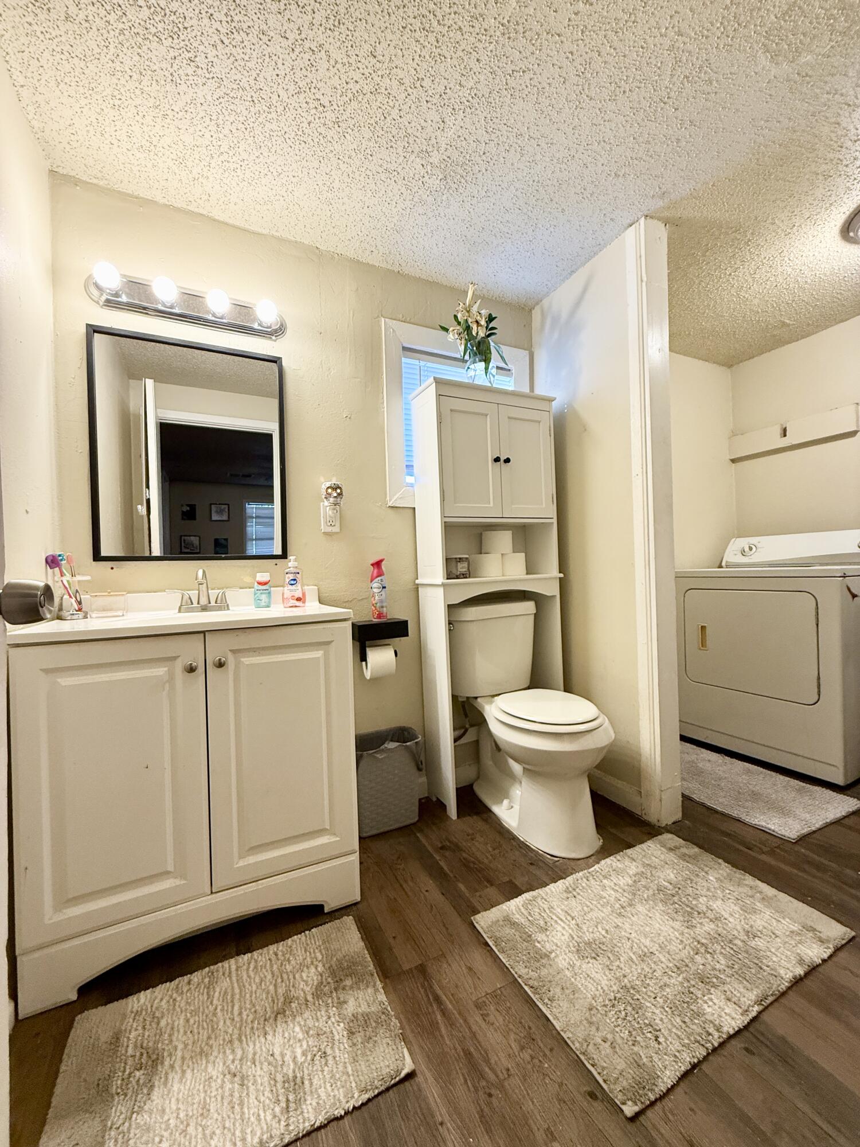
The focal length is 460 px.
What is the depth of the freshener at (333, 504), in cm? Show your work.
Endpoints: (333, 480), (331, 533)
True span ≈ 20.6 cm
Apparent span = √((333 − 331)² + (533 − 480)²) = 53 px
Depth = focal length × true span / apparent span = 460 × 20.6 / 53 = 178.8 cm
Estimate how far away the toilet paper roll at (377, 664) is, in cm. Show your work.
Endpoints: (378, 644), (378, 679)
True span ≈ 13.5 cm
Apparent span = 679 − 644 = 35 px
Depth = focal length × true span / apparent span = 460 × 13.5 / 35 = 177.4 cm
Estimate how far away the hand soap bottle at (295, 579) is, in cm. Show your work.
Endpoints: (294, 556), (294, 607)
True span ≈ 18.2 cm
Apparent span = 607 − 556 = 51 px
Depth = focal length × true span / apparent span = 460 × 18.2 / 51 = 164.2 cm
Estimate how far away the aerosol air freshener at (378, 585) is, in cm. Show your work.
Endpoints: (377, 559), (380, 620)
True span ≈ 23.9 cm
Apparent span = √((380 − 377)² + (620 − 559)²) = 61 px
Depth = focal length × true span / apparent span = 460 × 23.9 / 61 = 180.2 cm
